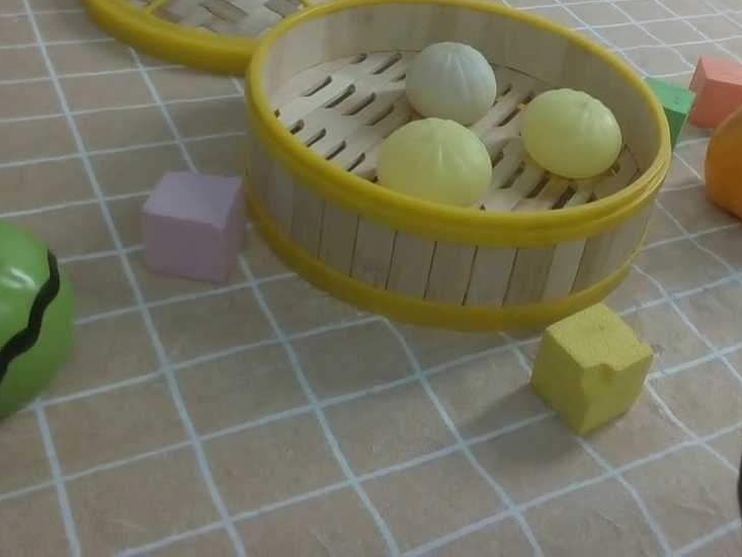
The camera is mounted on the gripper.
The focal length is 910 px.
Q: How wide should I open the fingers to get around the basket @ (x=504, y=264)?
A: 19.0 cm
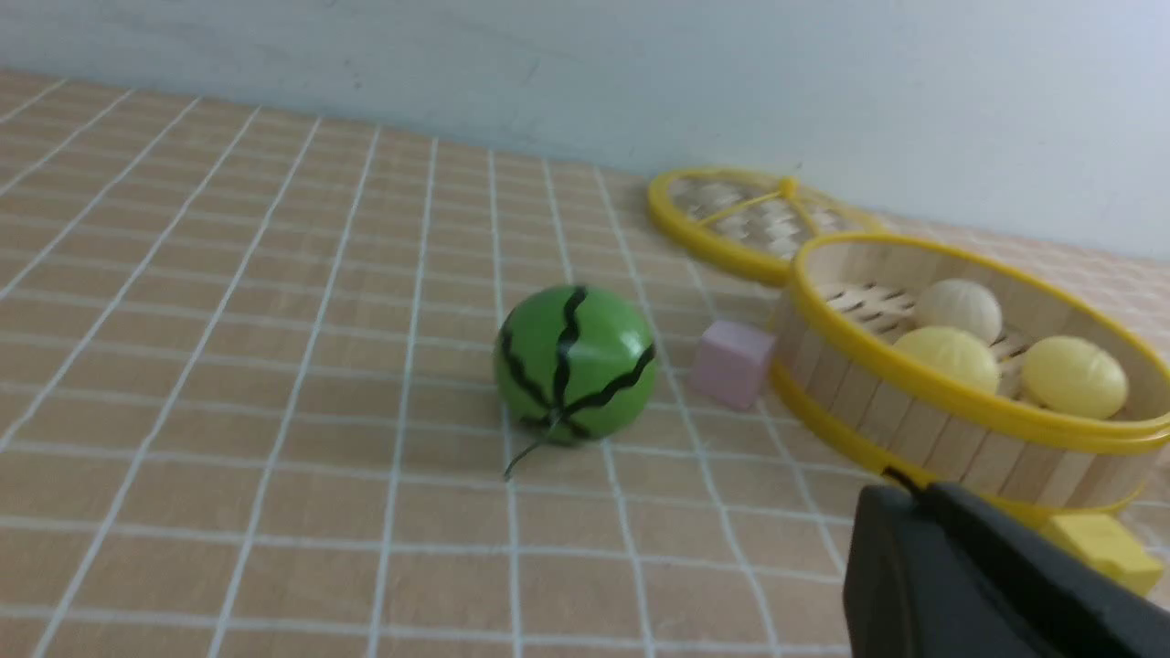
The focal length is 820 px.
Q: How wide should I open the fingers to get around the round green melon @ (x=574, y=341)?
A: 7.2 cm
